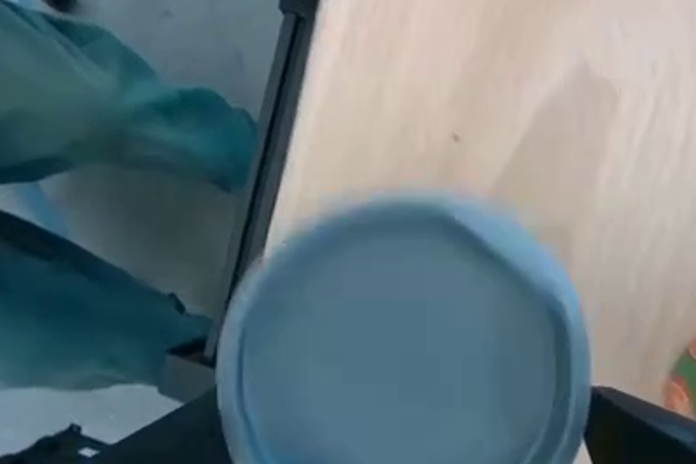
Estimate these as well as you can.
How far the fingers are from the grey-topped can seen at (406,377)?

0.8 cm

